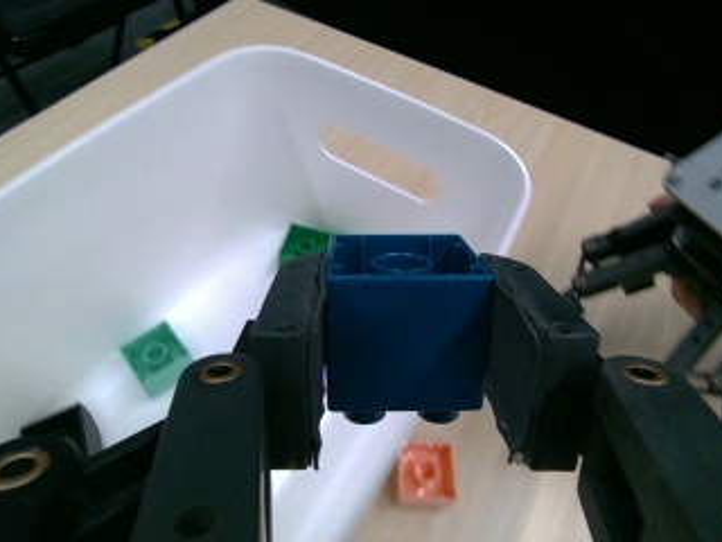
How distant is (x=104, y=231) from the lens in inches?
9.81

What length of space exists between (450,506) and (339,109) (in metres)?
0.237

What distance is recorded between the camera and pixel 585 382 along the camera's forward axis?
7.3 cm

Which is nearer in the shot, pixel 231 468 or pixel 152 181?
pixel 231 468

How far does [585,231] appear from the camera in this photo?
418 millimetres

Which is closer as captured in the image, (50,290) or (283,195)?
(50,290)

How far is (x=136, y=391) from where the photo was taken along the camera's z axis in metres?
0.296

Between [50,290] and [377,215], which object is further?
[377,215]

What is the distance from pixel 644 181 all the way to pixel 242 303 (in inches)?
15.30

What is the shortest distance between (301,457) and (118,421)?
252 millimetres

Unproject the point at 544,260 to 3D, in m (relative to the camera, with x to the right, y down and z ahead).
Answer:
(0.148, -0.008, 0.393)

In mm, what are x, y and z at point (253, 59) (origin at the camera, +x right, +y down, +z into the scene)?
(-60, -118, 274)

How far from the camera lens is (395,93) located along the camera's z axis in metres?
0.259

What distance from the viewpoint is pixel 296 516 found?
0.265 m

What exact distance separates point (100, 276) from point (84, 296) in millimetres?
13

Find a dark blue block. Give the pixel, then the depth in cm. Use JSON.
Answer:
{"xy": [404, 328], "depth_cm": 9.4}

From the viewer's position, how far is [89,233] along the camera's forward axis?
24.2cm

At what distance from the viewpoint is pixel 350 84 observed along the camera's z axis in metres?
0.269
